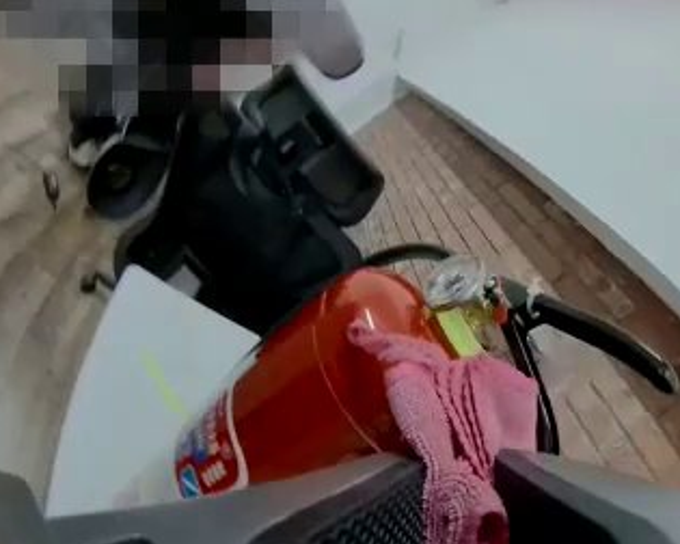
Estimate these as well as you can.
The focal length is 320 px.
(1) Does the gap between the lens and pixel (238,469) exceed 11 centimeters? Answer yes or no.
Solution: Yes
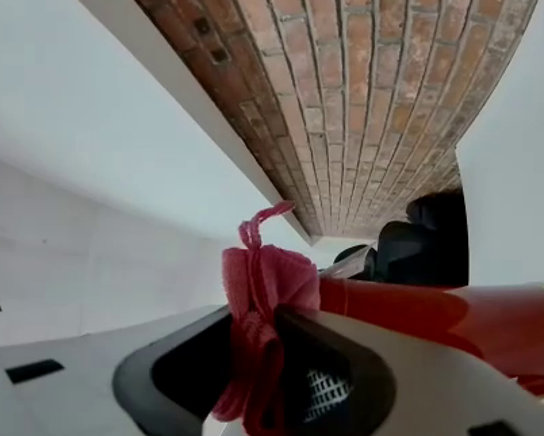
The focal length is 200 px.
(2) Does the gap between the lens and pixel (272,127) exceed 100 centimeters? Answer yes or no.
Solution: No
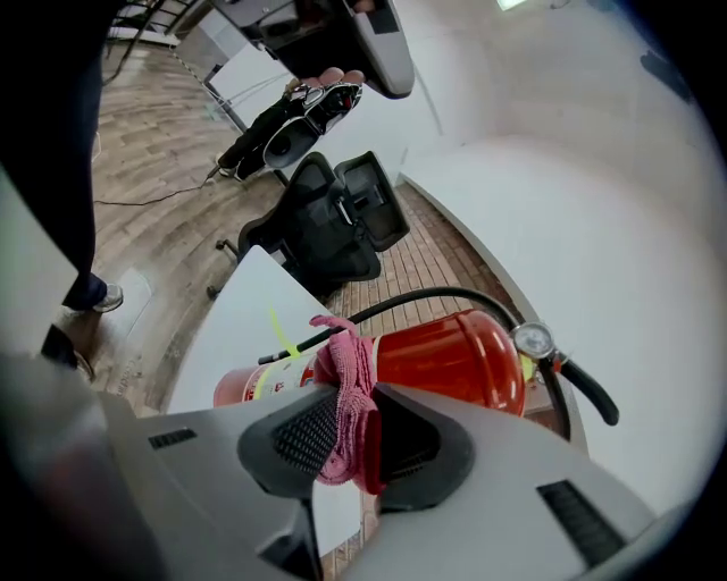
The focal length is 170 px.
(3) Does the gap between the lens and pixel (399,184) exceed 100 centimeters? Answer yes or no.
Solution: Yes
